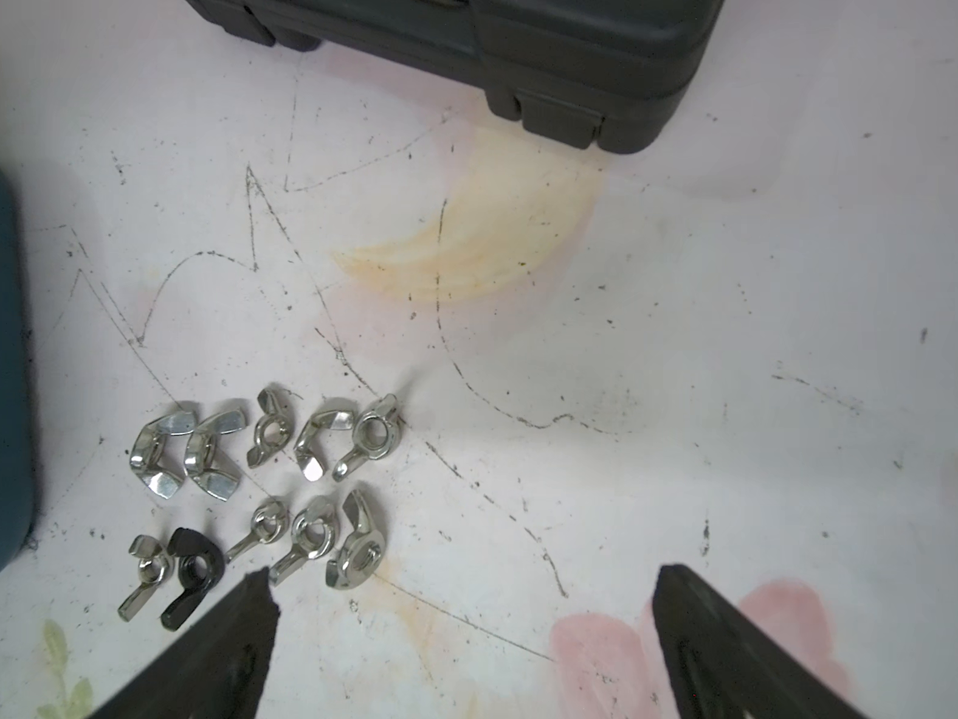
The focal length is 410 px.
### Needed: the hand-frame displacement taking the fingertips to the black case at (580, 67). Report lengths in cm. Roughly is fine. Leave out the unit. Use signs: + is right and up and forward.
(+4, +11, +9)

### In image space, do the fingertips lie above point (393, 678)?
yes

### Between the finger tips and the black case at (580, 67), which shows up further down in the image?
the finger tips

